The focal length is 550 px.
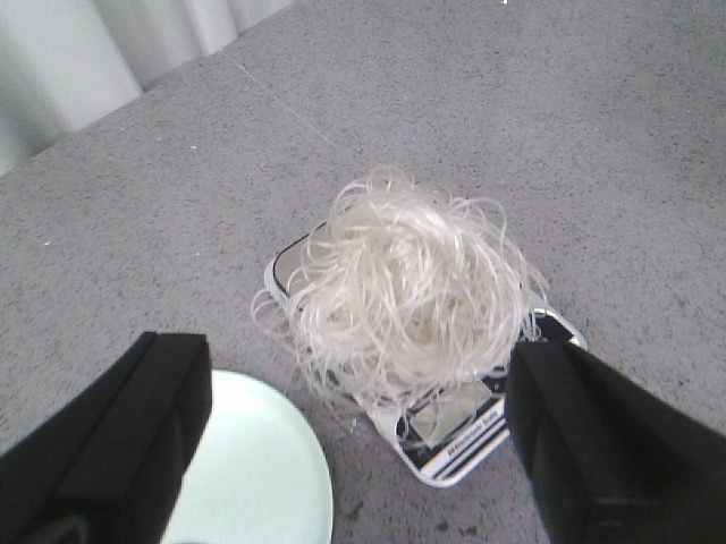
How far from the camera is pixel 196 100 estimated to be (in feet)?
1.893

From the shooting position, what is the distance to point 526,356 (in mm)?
100

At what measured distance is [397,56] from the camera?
0.590 m

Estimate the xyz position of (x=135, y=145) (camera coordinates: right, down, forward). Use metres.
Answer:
(-0.223, -0.099, 0.546)

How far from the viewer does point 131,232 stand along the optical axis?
0.486 meters

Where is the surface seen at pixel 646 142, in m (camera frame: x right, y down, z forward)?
(0.253, -0.094, 0.503)

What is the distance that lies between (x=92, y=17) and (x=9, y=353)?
29.8 cm

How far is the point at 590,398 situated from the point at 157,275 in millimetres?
423

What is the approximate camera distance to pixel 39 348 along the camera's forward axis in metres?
0.428

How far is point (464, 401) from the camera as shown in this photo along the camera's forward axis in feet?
1.189

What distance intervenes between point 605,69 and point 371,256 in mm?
370

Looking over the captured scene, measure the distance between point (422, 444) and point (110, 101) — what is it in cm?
45.6

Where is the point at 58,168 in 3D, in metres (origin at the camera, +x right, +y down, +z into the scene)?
(-0.292, -0.075, 0.536)

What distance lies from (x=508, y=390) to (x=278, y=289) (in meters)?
0.318

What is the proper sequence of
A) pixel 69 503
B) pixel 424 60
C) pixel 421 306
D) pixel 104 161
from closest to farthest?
1. pixel 69 503
2. pixel 421 306
3. pixel 104 161
4. pixel 424 60

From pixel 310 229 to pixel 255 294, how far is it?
0.073 metres

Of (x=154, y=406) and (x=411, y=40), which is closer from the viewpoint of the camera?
(x=154, y=406)

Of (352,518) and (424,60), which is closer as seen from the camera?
(352,518)

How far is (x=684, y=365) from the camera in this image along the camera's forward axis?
39.1 cm

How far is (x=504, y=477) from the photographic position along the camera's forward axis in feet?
1.167

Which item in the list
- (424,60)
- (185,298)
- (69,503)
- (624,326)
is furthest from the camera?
(424,60)

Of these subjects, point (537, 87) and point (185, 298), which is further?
point (537, 87)

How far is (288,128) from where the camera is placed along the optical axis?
1.783 ft
